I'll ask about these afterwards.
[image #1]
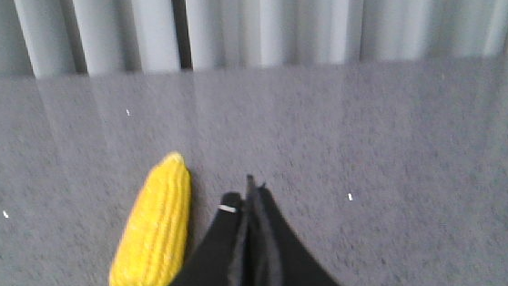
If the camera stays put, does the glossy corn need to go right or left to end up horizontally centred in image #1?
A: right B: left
A
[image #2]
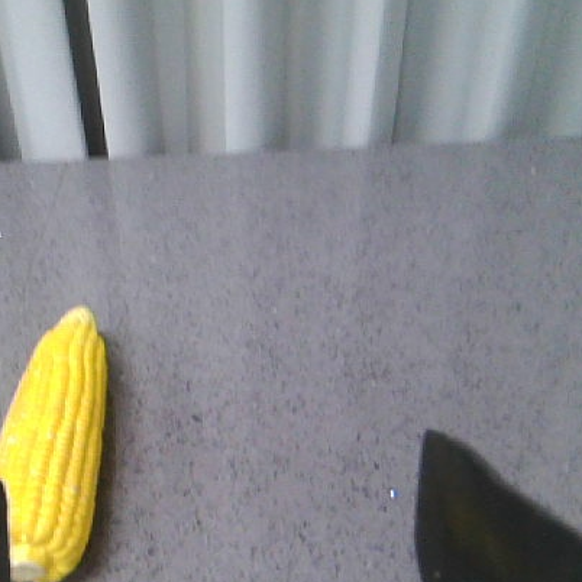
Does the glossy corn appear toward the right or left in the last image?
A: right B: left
B
